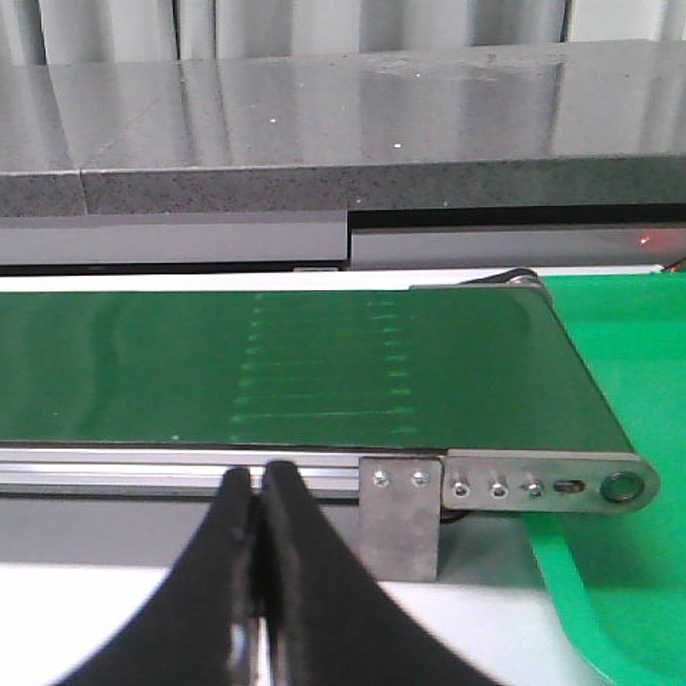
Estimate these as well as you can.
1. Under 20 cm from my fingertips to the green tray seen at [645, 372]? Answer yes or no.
no
